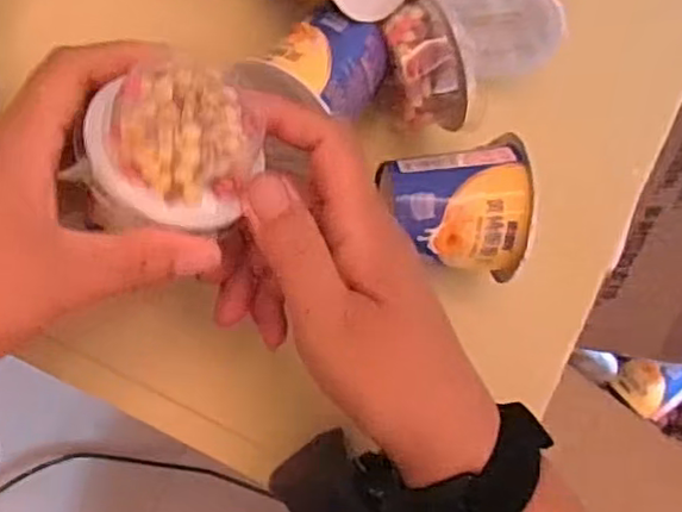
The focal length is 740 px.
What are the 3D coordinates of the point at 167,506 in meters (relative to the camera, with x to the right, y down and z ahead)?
(-0.181, 0.262, 0.734)

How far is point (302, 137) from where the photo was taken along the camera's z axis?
287 millimetres

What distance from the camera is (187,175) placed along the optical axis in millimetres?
254

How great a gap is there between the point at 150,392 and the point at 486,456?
0.512 ft

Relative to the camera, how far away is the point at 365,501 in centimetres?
31.3

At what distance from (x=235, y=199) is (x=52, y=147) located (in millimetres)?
68

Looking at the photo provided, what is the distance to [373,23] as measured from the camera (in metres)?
0.352

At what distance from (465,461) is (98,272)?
14.8 cm

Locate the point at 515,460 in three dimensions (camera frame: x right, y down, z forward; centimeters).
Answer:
(6.2, 7.6, 28.7)

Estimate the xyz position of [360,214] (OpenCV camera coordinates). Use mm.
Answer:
(5, -14, 279)

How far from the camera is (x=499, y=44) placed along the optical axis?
1.308ft

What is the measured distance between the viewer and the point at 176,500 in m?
0.738

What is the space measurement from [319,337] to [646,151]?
265 mm

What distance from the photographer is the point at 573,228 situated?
0.445m

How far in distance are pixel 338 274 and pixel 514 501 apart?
0.344 ft

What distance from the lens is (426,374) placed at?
0.270 m

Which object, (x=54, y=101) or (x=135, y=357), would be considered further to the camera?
(x=135, y=357)

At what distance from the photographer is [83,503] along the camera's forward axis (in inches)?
27.73

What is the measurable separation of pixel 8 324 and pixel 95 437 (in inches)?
21.39
